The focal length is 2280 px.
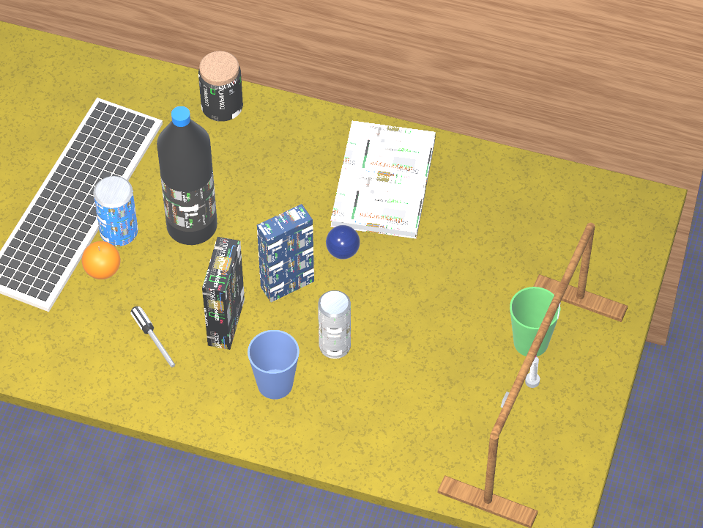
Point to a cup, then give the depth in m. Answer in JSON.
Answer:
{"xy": [274, 362], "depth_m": 3.760}

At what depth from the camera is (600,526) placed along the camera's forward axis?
4478 millimetres

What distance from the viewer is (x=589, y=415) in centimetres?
372.8

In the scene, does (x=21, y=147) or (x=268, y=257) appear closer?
(x=268, y=257)

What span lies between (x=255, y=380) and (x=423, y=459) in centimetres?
30.3

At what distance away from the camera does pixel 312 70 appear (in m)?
4.32

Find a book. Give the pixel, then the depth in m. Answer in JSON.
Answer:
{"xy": [384, 179], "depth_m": 3.972}

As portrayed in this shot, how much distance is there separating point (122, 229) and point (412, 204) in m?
0.50

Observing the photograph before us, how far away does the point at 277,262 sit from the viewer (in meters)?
3.77

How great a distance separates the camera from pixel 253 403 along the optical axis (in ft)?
12.27

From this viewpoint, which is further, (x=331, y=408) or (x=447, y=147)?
(x=447, y=147)

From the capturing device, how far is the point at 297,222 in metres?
3.72

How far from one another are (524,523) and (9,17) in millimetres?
1565

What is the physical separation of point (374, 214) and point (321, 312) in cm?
30.6

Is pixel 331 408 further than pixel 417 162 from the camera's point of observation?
No

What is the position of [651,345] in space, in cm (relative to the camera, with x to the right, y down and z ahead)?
(62.0, 16.7, 471.2)

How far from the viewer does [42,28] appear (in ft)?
14.67

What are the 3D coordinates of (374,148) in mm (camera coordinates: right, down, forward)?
(41, -203, 4010)

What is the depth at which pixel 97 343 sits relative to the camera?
380.6 cm
